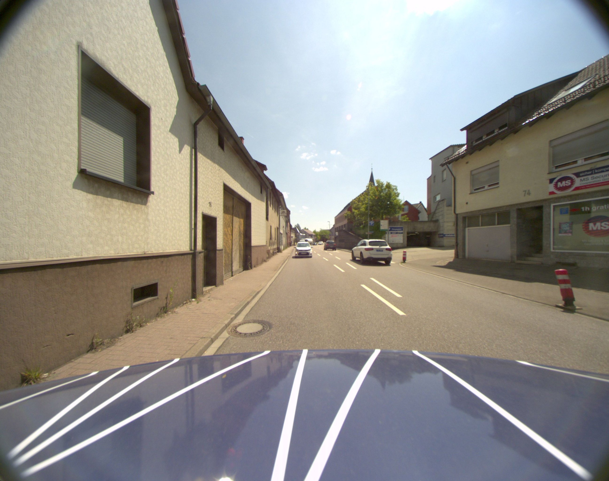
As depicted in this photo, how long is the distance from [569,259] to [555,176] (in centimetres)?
380

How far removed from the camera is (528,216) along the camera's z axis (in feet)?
37.3

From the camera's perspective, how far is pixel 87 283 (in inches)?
105

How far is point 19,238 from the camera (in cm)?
209

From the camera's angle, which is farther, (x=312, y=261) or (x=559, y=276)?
(x=312, y=261)

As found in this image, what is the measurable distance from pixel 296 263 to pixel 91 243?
513 inches

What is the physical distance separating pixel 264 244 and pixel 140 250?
1075cm

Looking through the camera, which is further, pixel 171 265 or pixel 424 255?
pixel 424 255

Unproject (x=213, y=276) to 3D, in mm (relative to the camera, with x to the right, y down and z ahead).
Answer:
(-2794, 1010, 6471)

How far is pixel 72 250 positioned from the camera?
2.56 meters

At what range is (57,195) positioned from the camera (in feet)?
7.87

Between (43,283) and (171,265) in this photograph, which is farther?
(171,265)

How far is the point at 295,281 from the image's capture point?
28.9ft

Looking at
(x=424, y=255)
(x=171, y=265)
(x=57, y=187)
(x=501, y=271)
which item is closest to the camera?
(x=57, y=187)

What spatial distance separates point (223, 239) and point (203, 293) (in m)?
2.90

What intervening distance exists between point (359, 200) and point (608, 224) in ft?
127

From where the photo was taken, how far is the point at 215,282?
654 centimetres

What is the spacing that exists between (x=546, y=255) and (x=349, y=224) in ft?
115

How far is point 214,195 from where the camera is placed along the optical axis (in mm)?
6423

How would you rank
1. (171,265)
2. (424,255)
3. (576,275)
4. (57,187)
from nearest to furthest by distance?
(57,187) < (171,265) < (576,275) < (424,255)

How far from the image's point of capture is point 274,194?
64.1 ft

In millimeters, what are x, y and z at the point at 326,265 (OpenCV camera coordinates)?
(1480, 1578, 15063)

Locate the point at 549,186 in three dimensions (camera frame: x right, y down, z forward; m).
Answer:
(11.20, -2.56, 9.81)
